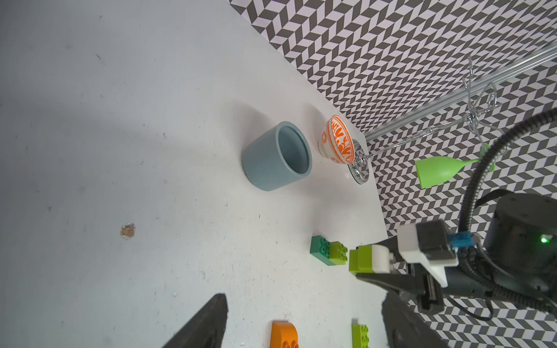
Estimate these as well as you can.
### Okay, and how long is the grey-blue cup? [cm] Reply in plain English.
The estimate for the length of the grey-blue cup is 10.2 cm.

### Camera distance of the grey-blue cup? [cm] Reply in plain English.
Measured from the camera, the grey-blue cup is 24.4 cm away.

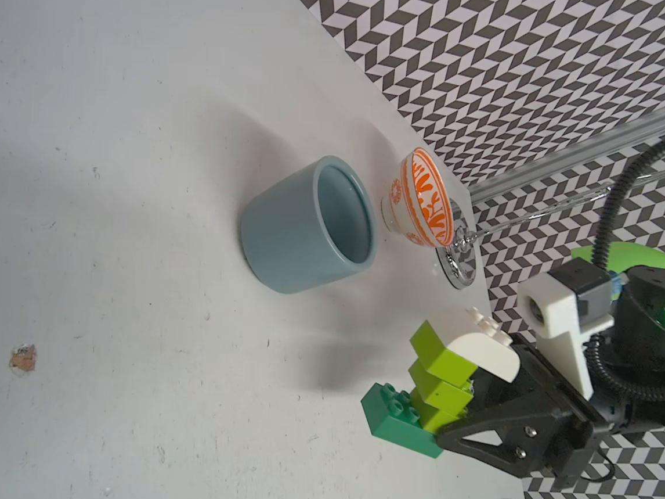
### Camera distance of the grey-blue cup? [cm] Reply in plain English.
Measured from the camera, the grey-blue cup is 24.4 cm away.

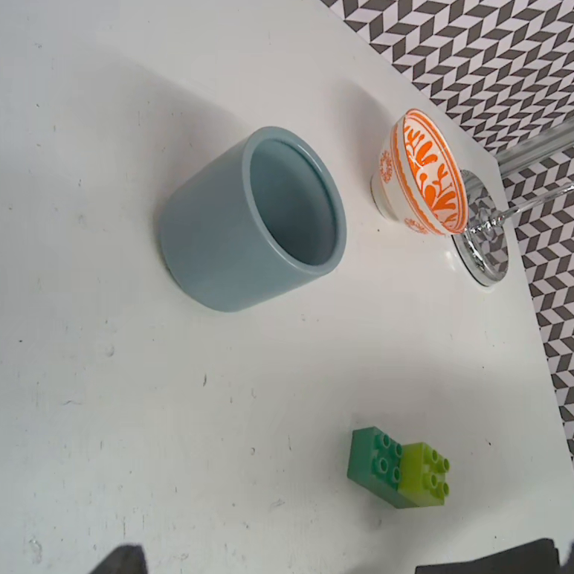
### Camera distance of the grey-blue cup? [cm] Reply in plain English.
Measured from the camera, the grey-blue cup is 23.1 cm away.

